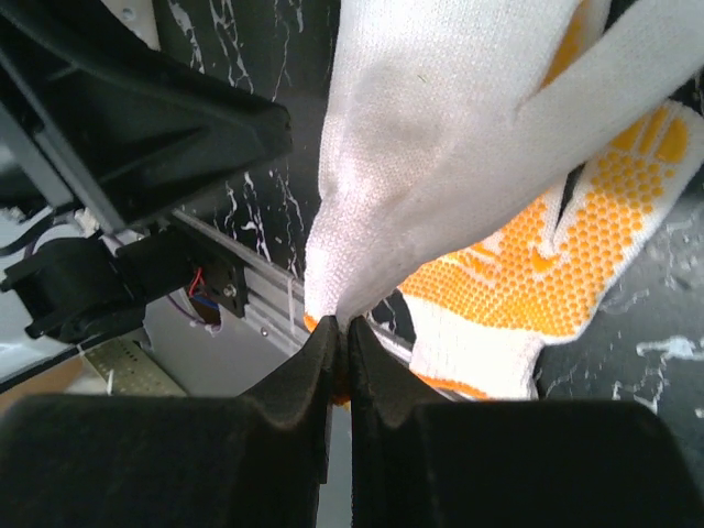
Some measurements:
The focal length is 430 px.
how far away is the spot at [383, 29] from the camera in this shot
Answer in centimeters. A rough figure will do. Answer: approx. 17 cm
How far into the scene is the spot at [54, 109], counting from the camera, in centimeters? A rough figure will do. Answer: approx. 16 cm
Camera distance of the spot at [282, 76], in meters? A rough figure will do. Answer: approx. 0.26 m
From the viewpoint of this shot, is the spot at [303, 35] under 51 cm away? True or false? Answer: true
